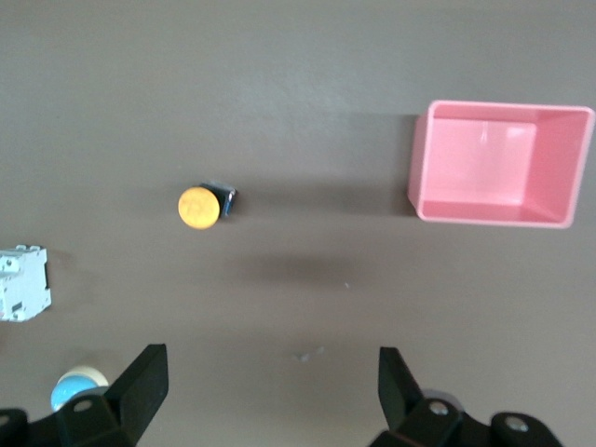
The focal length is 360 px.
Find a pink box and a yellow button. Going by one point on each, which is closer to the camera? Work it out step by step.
Pink box: pixel (494, 163), depth ~ 39.5 cm
Yellow button: pixel (197, 204), depth ~ 33.7 cm
Compare the depths: 33.7 < 39.5
Answer: yellow button
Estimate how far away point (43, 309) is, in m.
0.45
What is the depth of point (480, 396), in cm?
45.9
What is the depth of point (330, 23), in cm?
37.1
